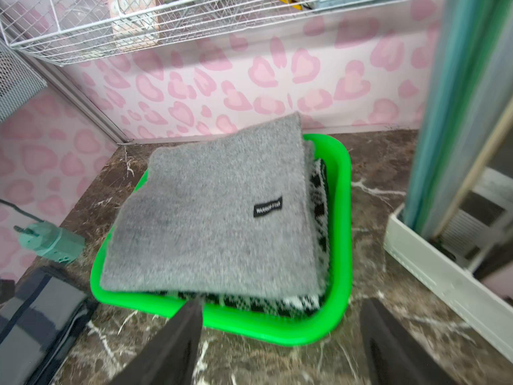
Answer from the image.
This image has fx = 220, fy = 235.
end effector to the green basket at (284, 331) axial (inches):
3.0
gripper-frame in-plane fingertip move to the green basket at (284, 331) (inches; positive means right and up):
(0.2, -5.2)
